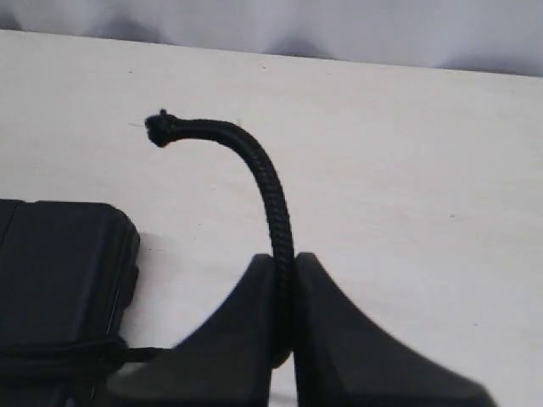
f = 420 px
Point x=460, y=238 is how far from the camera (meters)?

Somewhere near 0.336m.

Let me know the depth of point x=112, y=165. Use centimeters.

Looks like 39.1cm.

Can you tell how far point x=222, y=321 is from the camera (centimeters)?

8.0cm, roughly.

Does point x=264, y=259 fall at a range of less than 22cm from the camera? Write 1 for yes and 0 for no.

1

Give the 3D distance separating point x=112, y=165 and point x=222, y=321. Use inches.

13.5in

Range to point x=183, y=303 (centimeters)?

I'd estimate 32.5cm.

